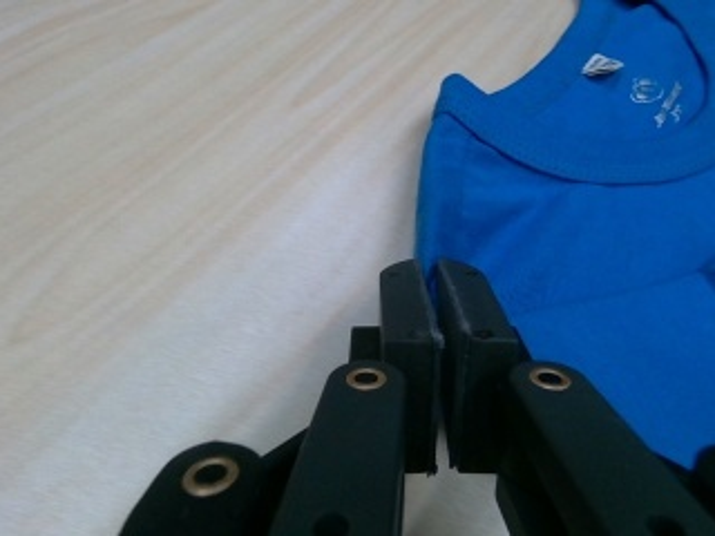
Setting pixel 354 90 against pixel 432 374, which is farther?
pixel 354 90

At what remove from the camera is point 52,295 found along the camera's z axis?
0.118 metres

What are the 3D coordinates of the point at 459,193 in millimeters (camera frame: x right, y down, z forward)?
(27, -20, 129)

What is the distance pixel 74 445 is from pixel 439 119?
124mm

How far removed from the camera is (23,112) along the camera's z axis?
15.1cm

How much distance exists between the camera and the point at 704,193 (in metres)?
0.141

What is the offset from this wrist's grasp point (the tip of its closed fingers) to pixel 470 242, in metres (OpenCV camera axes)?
(0.012, -0.014, 0.006)

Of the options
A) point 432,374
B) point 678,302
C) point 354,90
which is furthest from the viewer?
point 354,90

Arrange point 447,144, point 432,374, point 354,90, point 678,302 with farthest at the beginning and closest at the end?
point 354,90 > point 447,144 > point 678,302 > point 432,374

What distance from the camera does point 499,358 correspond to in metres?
0.074

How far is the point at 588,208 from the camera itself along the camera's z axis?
0.130 m

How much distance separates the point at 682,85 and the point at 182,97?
17.8 cm

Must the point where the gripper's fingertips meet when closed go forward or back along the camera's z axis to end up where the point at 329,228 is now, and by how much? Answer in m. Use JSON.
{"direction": "forward", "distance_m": 0.019}

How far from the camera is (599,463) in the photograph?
5.2 cm

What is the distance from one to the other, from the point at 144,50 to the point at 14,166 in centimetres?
6.0

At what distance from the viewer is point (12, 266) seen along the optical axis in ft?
0.400

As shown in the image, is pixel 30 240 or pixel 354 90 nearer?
pixel 30 240

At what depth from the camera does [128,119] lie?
15.1cm

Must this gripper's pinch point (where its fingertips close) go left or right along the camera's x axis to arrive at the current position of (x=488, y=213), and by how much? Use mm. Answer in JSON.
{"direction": "right", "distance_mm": 19}

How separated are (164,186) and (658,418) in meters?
0.132

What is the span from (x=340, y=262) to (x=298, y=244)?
1.2 centimetres

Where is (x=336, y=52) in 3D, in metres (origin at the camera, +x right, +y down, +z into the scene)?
(-0.007, -0.078, 0.175)

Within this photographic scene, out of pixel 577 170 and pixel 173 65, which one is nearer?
pixel 577 170

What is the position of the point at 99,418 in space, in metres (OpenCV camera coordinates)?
(-0.053, 0.031, 0.103)

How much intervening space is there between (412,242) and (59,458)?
0.088 m

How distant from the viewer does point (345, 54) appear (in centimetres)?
17.4

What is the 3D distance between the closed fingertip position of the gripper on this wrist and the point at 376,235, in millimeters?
27
